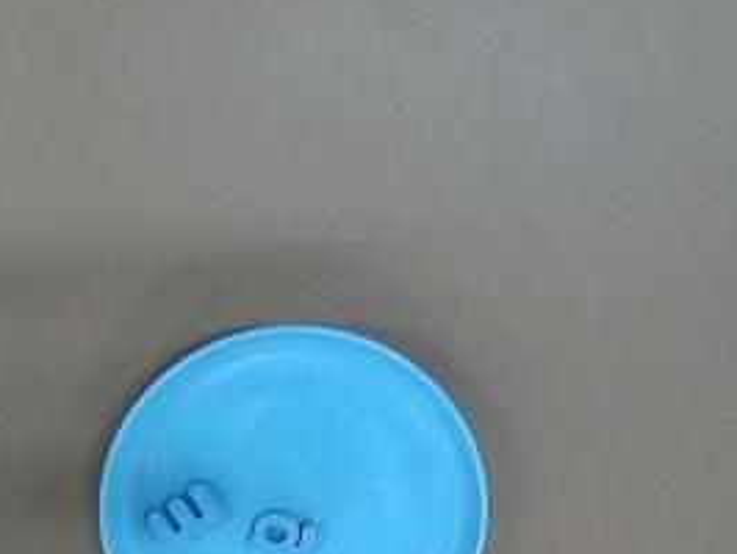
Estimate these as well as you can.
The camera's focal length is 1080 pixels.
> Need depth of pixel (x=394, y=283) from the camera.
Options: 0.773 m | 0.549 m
0.549 m
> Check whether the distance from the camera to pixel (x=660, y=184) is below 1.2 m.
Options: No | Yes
Yes
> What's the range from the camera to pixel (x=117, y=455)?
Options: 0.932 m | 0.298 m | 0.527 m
0.527 m
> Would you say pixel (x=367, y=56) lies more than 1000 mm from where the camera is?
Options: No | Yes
No
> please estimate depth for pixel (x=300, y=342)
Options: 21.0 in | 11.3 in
21.0 in
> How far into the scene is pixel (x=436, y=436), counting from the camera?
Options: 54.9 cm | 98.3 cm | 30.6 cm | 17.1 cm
54.9 cm
